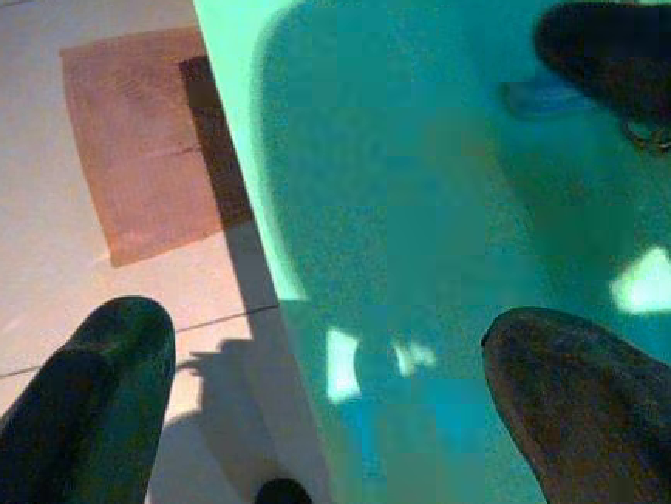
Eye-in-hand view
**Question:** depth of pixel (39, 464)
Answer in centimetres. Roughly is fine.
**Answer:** 6 centimetres

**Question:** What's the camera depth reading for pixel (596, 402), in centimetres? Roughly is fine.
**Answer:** 7 centimetres

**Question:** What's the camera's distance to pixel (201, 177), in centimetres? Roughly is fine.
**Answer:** 85 centimetres

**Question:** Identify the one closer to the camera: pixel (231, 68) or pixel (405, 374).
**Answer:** pixel (405, 374)

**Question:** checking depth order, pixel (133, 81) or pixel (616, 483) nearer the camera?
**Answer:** pixel (616, 483)

